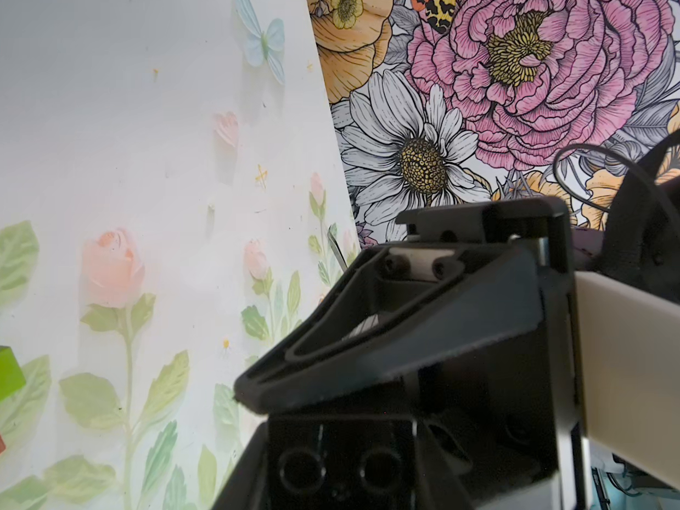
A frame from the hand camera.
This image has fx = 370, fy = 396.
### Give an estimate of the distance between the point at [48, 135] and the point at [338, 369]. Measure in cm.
Looks like 23.4 centimetres.

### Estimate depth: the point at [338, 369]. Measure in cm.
About 9.2 centimetres.

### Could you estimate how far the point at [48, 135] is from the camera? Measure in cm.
I'd say 21.8 centimetres.

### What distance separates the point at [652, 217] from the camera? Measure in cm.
Roughly 14.9 centimetres.

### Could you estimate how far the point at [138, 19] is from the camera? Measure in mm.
279 millimetres.

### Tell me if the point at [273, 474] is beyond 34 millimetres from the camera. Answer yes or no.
yes

